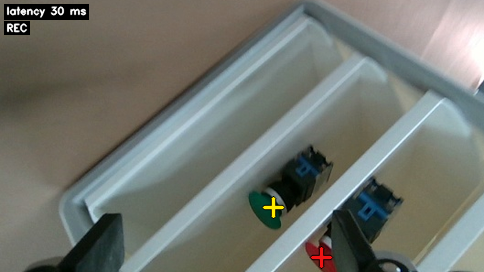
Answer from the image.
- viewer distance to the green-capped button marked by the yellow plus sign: 301 mm
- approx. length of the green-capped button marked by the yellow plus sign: 39 mm
